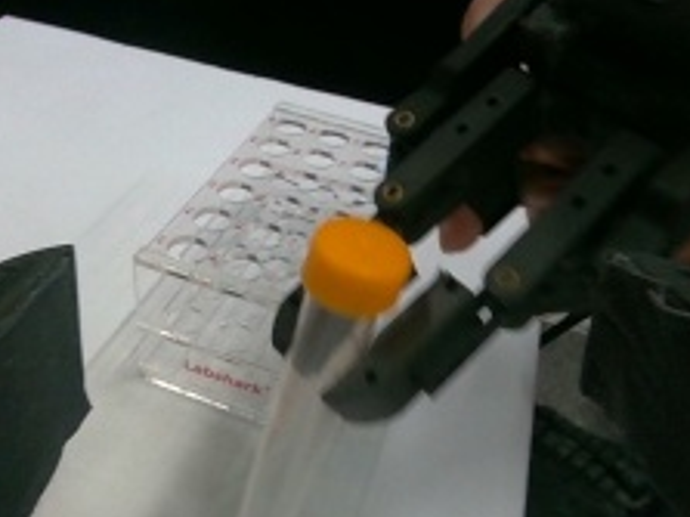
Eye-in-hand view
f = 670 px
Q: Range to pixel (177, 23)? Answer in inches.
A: Roughly 44.1 inches.
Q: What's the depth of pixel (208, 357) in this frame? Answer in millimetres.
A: Roughly 282 millimetres.
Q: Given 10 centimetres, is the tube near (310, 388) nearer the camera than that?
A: No
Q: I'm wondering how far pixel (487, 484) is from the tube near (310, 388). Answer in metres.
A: Close to 0.165 metres.
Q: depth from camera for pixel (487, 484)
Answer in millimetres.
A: It's 289 millimetres away.
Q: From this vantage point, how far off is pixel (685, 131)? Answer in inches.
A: Roughly 6.1 inches from the viewpoint.
